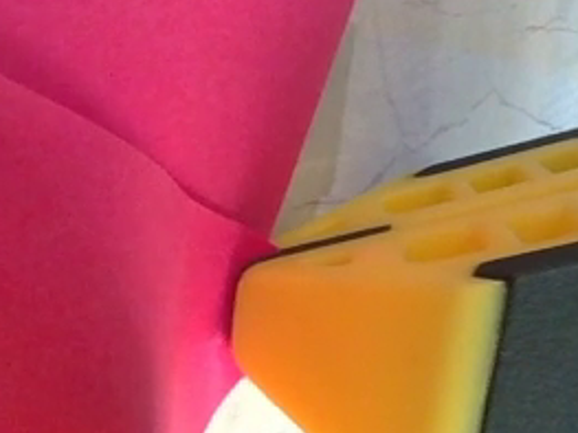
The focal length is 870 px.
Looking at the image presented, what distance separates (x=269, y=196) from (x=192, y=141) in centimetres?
2.1

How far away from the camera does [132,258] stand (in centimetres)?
10.3

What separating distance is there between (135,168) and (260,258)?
0.102 feet

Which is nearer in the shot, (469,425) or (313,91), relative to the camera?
(469,425)

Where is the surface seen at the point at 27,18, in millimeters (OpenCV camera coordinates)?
(-27, -20, 85)

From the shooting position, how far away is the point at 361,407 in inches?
4.30

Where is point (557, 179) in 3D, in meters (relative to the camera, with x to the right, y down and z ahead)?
(0.037, -0.005, 0.126)

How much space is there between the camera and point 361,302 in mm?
107

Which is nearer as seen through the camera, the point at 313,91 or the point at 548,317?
the point at 548,317

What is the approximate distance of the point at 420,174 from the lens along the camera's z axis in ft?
0.472

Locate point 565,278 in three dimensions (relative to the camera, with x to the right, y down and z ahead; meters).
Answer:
(0.029, 0.006, 0.097)

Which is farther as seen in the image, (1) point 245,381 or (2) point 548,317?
(1) point 245,381

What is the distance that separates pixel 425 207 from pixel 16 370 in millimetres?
62

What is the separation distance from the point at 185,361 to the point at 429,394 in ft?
0.115

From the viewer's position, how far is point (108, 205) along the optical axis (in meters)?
0.097

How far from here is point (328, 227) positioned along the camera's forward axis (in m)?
0.131

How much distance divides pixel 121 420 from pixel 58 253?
2.7cm

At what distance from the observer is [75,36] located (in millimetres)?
90

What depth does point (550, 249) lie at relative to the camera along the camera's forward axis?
0.337 ft

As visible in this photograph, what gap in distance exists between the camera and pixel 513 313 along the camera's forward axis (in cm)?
9.8
